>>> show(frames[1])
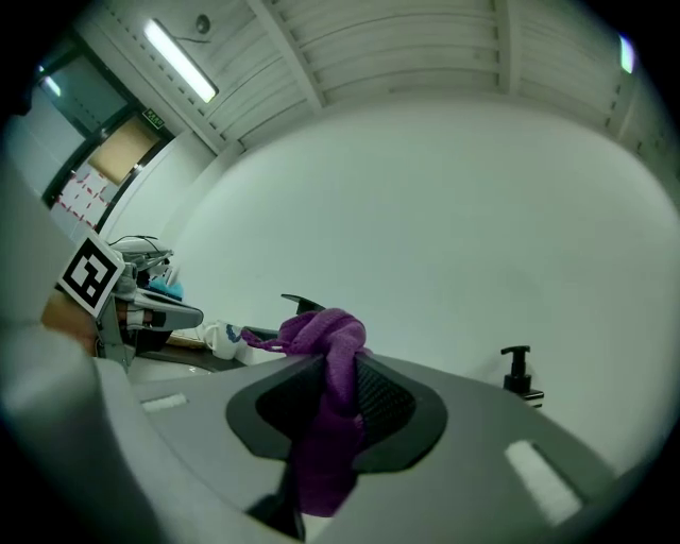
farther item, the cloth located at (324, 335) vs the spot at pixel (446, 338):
spot at pixel (446, 338)
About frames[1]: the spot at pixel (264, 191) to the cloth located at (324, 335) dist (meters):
0.861
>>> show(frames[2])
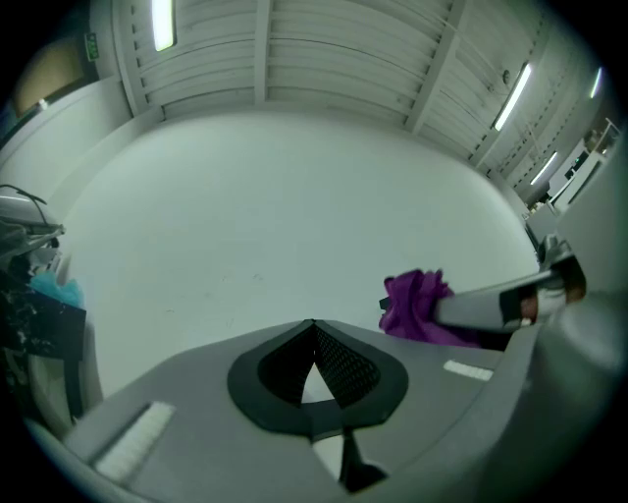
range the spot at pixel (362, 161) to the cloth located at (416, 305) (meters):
0.708
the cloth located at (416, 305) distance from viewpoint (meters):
0.107
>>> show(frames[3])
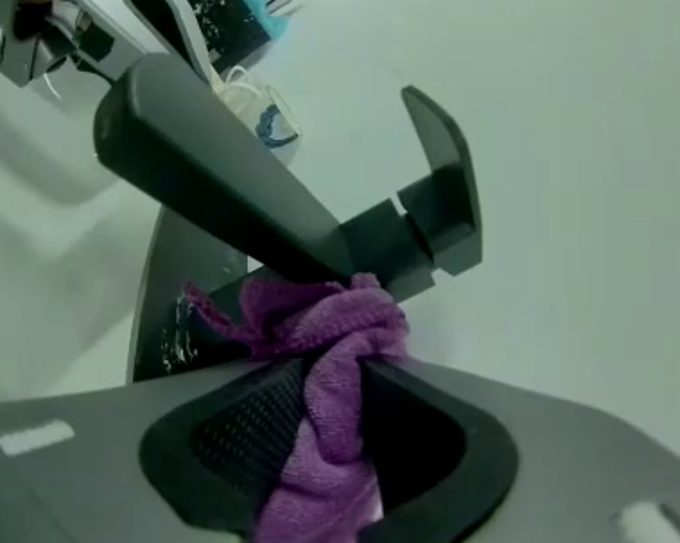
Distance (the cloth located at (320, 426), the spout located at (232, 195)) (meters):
0.087
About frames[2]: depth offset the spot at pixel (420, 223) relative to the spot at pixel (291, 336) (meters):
0.372
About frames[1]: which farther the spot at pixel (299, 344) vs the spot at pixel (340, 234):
spot at pixel (340, 234)
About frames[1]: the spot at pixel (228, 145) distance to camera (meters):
1.677
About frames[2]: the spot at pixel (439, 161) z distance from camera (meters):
0.909
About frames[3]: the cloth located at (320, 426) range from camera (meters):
0.099
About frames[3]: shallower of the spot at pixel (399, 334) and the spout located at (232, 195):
spout located at (232, 195)
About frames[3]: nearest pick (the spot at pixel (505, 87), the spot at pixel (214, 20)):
spot at pixel (505, 87)
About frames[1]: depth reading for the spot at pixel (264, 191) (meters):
0.729
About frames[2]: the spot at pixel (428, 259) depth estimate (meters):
0.384
